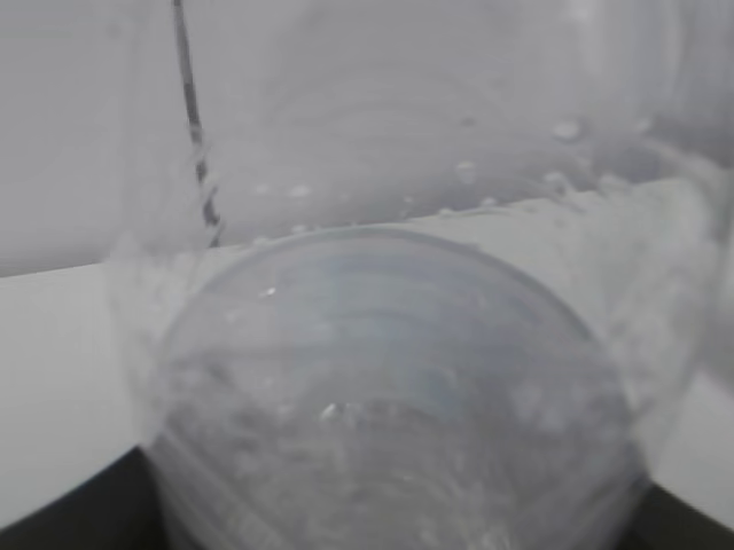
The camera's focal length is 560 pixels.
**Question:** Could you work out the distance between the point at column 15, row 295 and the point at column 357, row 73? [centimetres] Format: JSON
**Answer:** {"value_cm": 22.6}

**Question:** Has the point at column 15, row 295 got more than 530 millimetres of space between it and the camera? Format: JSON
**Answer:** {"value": false}

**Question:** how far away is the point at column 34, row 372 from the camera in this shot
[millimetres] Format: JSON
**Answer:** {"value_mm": 250}

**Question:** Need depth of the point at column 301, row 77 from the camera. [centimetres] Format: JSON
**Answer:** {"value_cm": 32.9}

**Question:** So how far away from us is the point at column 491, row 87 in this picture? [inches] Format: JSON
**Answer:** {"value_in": 14.5}

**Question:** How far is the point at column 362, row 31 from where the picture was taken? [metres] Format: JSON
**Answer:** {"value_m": 0.328}

